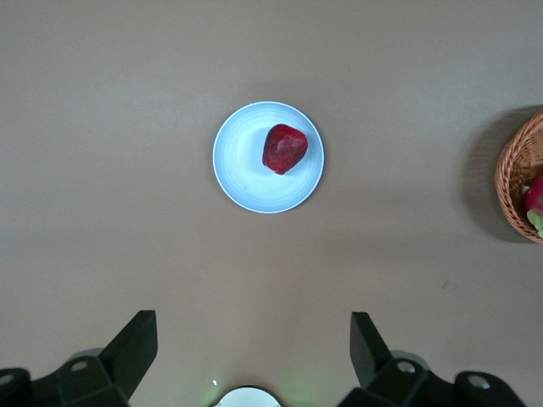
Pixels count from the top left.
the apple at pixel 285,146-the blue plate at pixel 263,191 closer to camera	apple
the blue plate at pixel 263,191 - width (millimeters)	198
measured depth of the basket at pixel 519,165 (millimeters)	563
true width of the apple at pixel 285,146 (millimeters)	65
